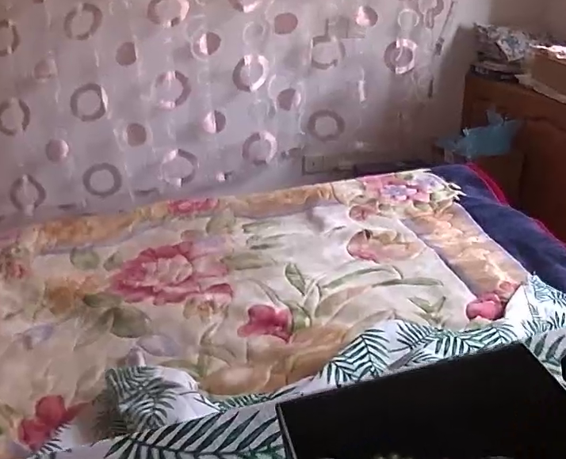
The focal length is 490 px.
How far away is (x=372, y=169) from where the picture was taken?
2107 mm

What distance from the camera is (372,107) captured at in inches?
80.02

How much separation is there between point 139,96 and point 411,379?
6.038ft

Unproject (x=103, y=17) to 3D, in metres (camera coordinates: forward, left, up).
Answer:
(1.661, 0.721, 0.834)

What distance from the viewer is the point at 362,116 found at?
6.695ft

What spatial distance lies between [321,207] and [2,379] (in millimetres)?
844

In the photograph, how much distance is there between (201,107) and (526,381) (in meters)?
1.849

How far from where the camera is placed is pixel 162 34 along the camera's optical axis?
1.752 metres

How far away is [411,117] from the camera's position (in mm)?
2071

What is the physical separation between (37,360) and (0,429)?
0.173 m

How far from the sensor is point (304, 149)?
2080 mm

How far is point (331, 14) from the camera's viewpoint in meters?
1.853

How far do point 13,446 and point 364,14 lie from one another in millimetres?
1874

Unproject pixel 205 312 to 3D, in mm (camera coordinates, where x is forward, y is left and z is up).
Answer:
(863, 141, -142)

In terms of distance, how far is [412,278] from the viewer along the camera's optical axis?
91.2cm

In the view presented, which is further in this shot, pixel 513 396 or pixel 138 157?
pixel 138 157

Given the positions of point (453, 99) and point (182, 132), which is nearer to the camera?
point (182, 132)

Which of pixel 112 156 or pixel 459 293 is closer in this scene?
pixel 459 293

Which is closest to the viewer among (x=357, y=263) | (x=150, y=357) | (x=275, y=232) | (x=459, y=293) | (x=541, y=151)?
(x=150, y=357)

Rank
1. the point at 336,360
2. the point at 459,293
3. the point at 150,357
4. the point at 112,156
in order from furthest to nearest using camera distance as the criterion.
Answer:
1. the point at 112,156
2. the point at 459,293
3. the point at 150,357
4. the point at 336,360

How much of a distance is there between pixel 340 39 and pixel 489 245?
1.231m

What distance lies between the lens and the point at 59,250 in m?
1.143

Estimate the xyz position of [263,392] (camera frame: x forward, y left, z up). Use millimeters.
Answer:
(656, 32, -225)
